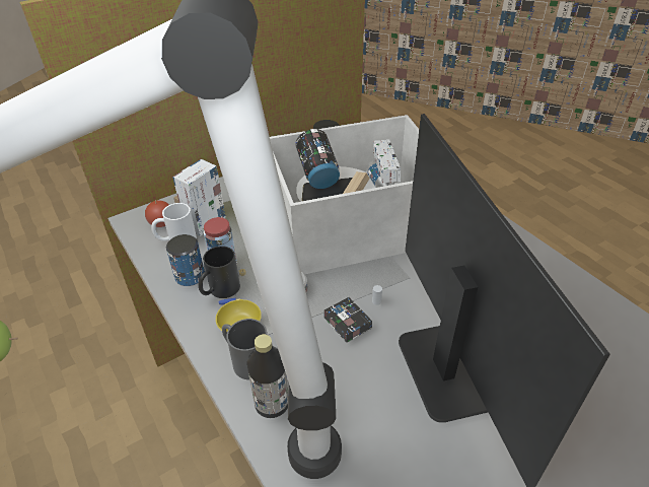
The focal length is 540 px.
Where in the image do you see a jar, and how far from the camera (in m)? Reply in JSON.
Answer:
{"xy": [317, 158], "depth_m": 1.299}

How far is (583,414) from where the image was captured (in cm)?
104.3

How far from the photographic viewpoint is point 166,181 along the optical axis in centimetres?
162.7

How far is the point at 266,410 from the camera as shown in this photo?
40.48 inches

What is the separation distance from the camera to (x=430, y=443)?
100.3 centimetres

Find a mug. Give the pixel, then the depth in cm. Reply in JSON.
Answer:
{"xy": [175, 224], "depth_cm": 134.3}

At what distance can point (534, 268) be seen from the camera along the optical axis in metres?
0.73

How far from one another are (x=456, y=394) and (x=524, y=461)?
22.5 centimetres

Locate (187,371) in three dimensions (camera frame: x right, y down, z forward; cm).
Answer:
(-52.4, 48.9, 205.0)

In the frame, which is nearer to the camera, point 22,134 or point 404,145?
point 22,134

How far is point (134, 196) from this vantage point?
1.59 meters

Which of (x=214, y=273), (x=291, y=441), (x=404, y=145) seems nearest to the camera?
(x=291, y=441)

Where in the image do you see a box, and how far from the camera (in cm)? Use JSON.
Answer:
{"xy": [386, 161], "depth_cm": 133.5}

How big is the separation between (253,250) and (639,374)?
0.92 m

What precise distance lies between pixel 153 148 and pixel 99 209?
0.24 meters

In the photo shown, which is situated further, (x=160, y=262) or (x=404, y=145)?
(x=404, y=145)

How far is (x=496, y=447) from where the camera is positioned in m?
0.99

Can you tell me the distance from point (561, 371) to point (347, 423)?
0.46 m

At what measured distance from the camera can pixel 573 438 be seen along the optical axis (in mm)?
1006

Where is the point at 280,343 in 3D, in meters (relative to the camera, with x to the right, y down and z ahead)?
(-0.060, 0.136, 0.734)
